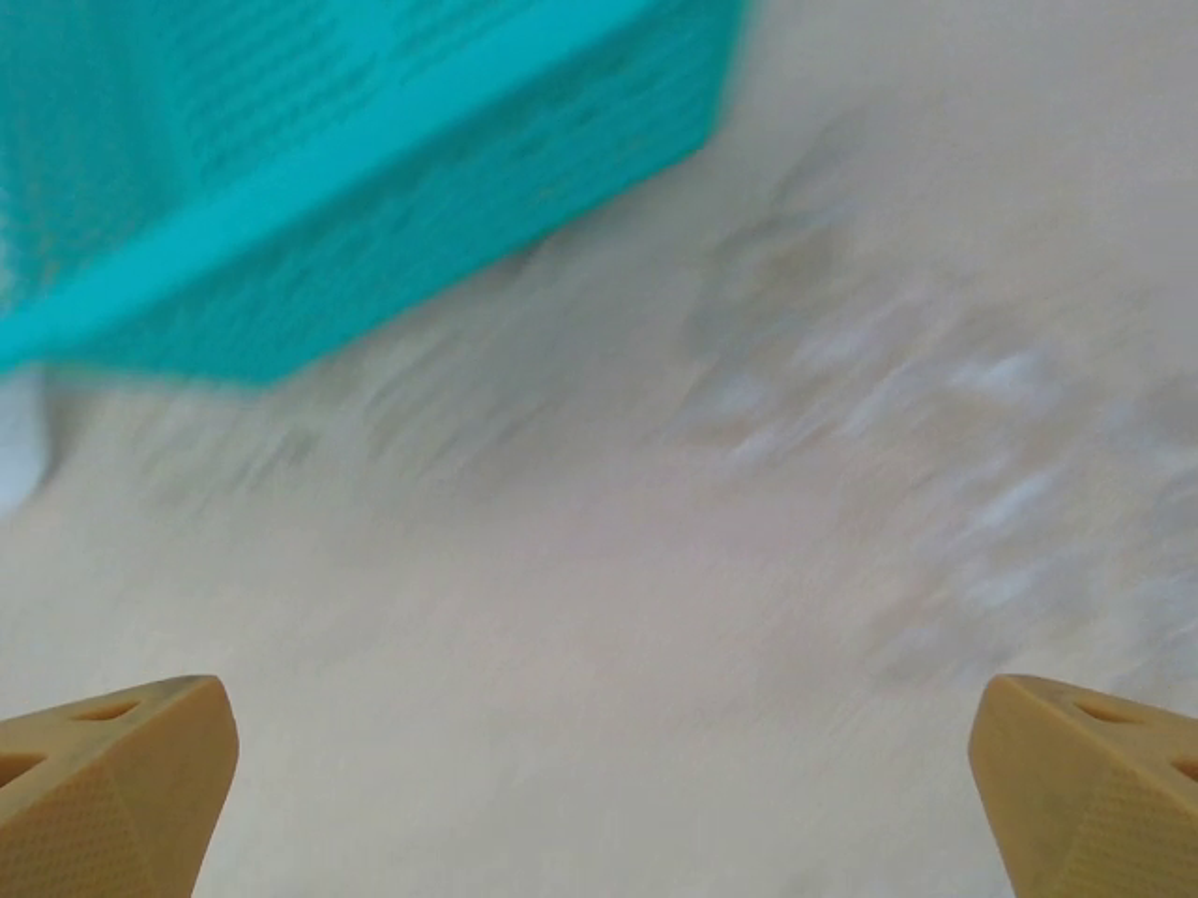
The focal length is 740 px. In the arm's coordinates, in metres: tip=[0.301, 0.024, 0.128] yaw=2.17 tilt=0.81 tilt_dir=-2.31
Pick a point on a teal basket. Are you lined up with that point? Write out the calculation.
Teal basket: at (197, 251)
Going straight down, the gripper lands at: (706, 697)
Error right in the picture: about -0.085 m
Error up in the picture: about 0.086 m
Picture right, in the arm's axes = (cos(yaw), sin(yaw)) = (cos(2.17), sin(2.17)) = (-0.564, 0.826)
Picture up, in the arm's axes = (-sin(yaw), cos(yaw)) = (-0.826, -0.564)
Move = error right * picture right + error up * picture up = -0.085 * (-0.564, 0.826) + 0.086 * (-0.826, -0.564) = (-0.023, -0.119) m
Goal = tip + move = (0.301, 0.024) + (-0.023, -0.119) = (0.278, -0.095) m
Length of the move = sqrt((-0.023)^2 + (-0.119)^2) = 0.121 m
Lined up (within 0.02 m)? 0.121 >= 0.02, so no
